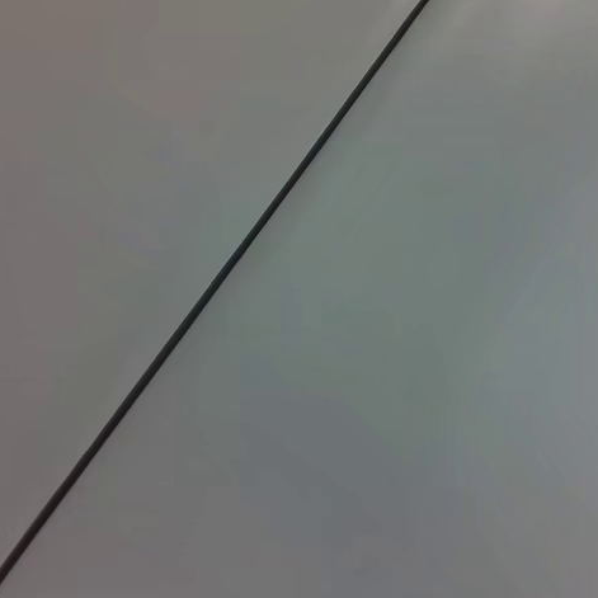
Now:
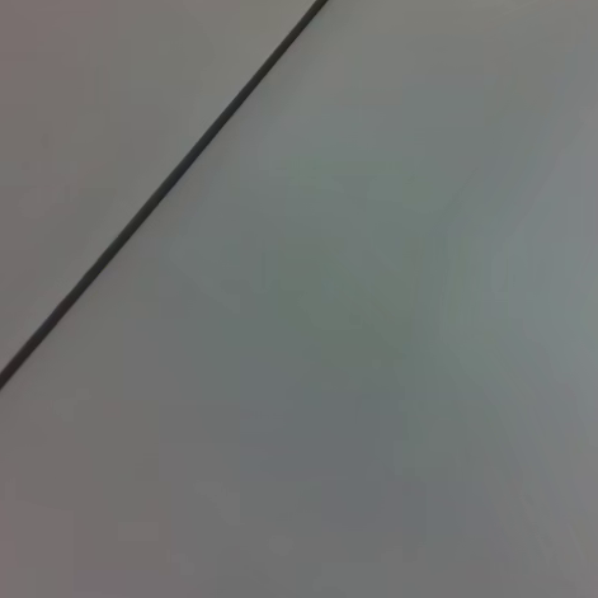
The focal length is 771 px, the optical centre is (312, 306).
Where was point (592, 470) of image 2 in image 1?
out of view
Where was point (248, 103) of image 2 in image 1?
[252, 250]
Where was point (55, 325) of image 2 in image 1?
[79, 476]
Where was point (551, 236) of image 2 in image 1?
[543, 360]
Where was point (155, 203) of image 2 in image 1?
[169, 351]
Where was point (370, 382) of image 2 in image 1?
[380, 514]
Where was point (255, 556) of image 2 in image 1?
out of view
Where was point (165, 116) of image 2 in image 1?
[177, 269]
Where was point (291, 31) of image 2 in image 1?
[288, 181]
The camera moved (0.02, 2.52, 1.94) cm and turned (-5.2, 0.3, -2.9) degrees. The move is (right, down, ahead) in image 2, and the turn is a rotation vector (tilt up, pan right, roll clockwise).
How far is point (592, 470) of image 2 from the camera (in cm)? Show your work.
Match in image 1: out of view, so can't triangulate
Depth ≈ 28.3 cm
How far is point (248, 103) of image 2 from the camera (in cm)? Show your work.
Match in image 1: (252, 250)
Lens distortion: small
With the camera's turn undone = (252, 250) rotated by (5.2, -0.3, 2.9) degrees = (252, 176)
Shift in y = 176 - 103 = 73 px
Pixels from centre = 176 - 306 = -130 px
Depth = (focal length · move down - pixels from centre · move ahead) / shift = (771 · 2.52 - (-130) · 1.94) / 73 = (1942.92 - (-252.2)) / 73 = 2195.12 / 73 = 30.1 cm
